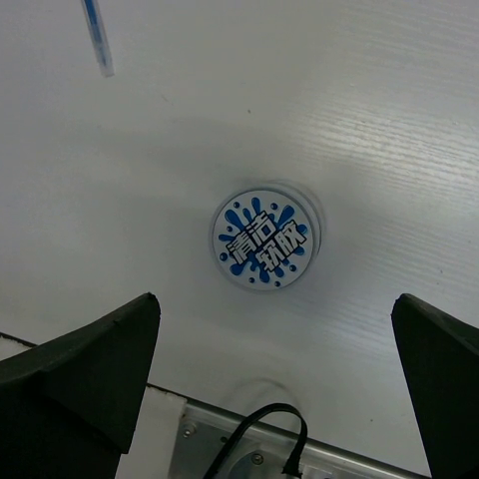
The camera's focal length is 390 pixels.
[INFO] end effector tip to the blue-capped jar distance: 3.1 in
